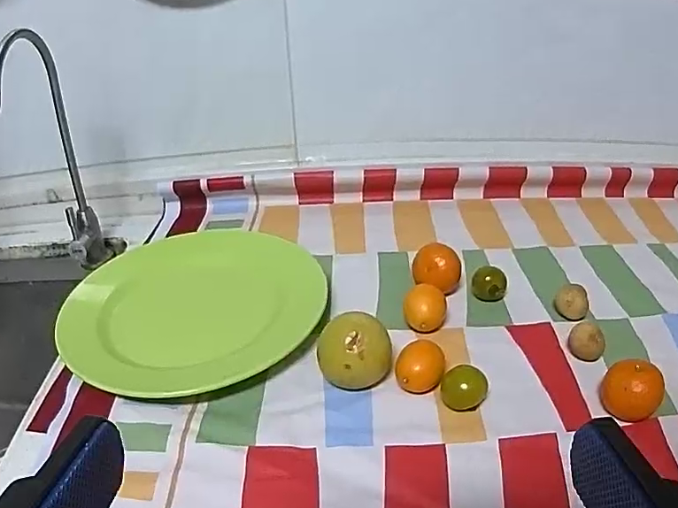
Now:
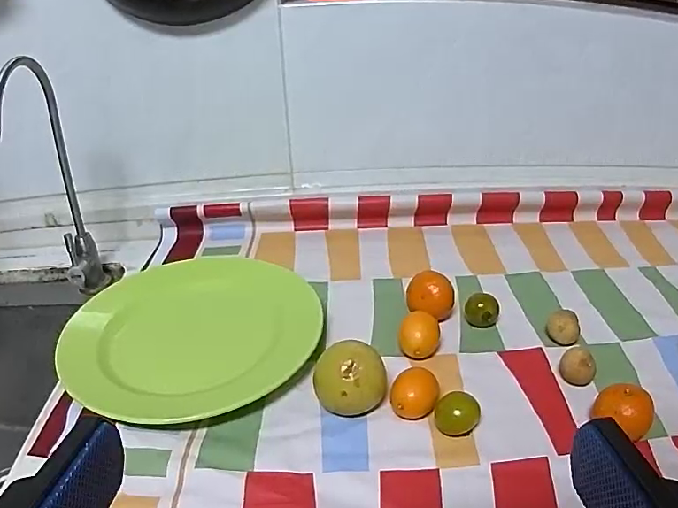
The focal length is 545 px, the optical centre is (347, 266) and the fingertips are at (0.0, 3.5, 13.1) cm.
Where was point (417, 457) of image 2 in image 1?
[422, 431]
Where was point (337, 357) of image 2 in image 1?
[341, 329]
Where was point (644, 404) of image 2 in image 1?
[654, 381]
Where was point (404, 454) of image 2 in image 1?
[410, 429]
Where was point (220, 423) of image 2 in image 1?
[221, 397]
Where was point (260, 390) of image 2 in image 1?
[262, 363]
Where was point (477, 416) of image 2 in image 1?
[484, 390]
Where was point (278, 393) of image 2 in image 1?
[280, 366]
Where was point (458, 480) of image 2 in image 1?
[465, 455]
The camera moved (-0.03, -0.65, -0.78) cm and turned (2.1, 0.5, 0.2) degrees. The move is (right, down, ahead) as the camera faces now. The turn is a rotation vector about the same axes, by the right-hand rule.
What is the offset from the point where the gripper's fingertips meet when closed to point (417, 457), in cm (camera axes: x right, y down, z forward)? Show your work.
Match in image 1: (422, 431)
Lens distortion: small
Corrected for the turn = (422, 431) rotated by (-2.1, -0.5, -0.2) degrees = (419, 453)
Parallax in y = 453 − 457 = -4 px, too small to triangulate
Depth by eye ≈ 32.1 cm
Right of the camera ≈ 4.4 cm
Down from the camera ≈ 11.8 cm
From the fingertips = (right, down, depth) − fingertips = (4.4, 11.8, 32.1) − (0.0, 3.5, 13.1) = (4.4, 8.3, 19.0) cm
Between the fingers? no
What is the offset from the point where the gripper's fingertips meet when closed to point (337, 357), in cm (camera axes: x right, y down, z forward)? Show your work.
Match in image 1: (341, 329)
Lens distortion: small
Corrected for the turn = (341, 329) rotated by (-2.1, -0.5, -0.2) degrees = (336, 349)
Parallax in y = 349 − 357 = -8 px, too small to triangulate
Depth by eye ≈ 34.4 cm
Right of the camera ≈ -0.6 cm
Down from the camera ≈ 5.9 cm
From the fingertips = (right, down, depth) − fingertips = (-0.6, 5.9, 34.4) − (0.0, 3.5, 13.1) = (-0.6, 2.4, 21.3) cm
Between the fingers? no
